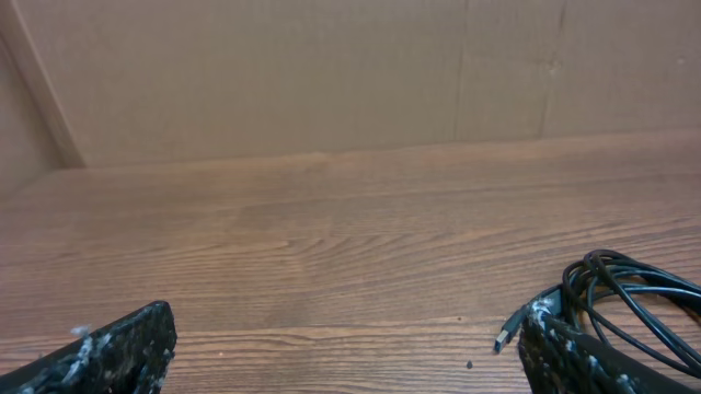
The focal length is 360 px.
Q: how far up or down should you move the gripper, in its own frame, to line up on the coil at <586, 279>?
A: Down 11.7 centimeters
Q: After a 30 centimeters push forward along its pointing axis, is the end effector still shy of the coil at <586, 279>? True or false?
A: False
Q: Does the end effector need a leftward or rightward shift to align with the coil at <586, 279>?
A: Right
